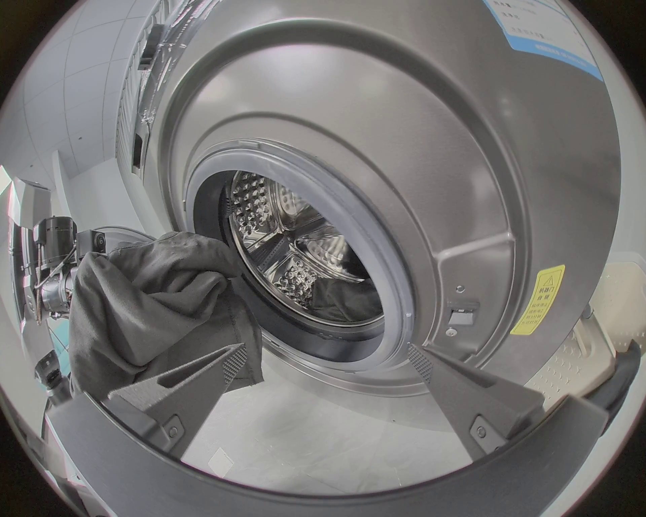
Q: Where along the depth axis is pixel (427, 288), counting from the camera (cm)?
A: 10.6 centimetres
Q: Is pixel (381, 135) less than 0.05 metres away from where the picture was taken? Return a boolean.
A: false
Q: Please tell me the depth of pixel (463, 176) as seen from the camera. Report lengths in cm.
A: 6.3 centimetres
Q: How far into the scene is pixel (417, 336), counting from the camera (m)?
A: 0.134 metres
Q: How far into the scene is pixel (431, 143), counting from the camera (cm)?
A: 6.3 centimetres
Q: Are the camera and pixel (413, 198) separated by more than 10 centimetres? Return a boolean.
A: false
